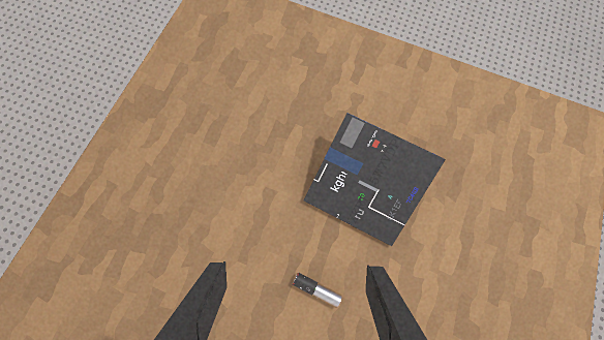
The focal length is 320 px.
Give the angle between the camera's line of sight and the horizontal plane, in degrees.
73
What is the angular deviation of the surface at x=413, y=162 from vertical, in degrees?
57
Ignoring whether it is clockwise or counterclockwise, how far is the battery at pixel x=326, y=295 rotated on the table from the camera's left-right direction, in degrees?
26
